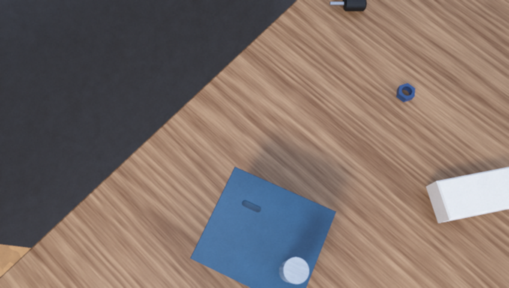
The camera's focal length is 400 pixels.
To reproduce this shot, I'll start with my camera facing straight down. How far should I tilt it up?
18°
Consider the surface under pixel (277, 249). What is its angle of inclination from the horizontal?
0°
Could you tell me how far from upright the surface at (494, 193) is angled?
90°
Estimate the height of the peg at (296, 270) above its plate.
2 inches
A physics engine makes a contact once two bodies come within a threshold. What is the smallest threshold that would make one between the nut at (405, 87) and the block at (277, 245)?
6 inches
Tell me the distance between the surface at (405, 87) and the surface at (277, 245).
9 inches
